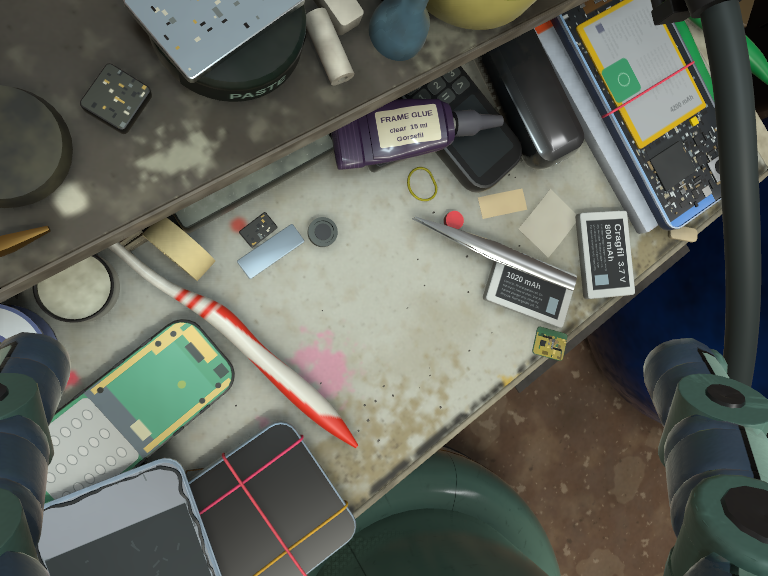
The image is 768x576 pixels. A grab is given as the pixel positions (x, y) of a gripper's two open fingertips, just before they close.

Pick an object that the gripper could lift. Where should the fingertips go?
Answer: [[475, 317], [502, 228]]

